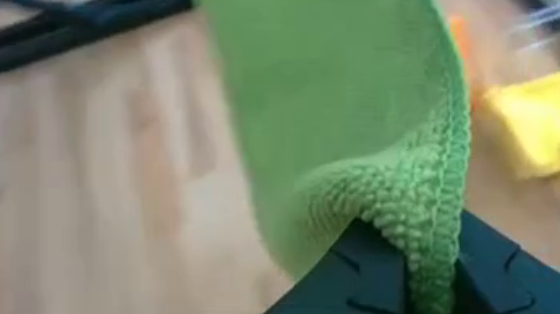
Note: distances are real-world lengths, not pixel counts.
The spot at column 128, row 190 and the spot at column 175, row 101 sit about 12.2 cm from each other.
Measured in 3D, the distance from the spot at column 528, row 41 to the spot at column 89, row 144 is 50.8 cm.
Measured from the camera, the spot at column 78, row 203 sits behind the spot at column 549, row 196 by 12.1 cm.
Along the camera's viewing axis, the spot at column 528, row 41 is 56.5 cm out.
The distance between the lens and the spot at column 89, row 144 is 61.9 cm.
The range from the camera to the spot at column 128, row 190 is 56.8 cm.
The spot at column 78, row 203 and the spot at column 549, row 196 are 45.8 cm apart.
